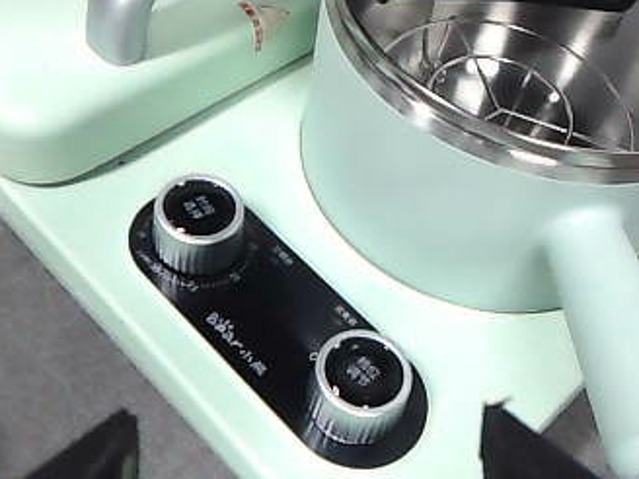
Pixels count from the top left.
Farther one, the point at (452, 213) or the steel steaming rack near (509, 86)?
steel steaming rack near (509, 86)
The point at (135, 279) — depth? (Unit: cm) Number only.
32.3
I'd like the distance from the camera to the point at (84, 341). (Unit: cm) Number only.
36.7
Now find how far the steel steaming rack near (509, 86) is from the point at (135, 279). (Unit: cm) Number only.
17.5
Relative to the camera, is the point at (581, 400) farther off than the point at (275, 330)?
yes
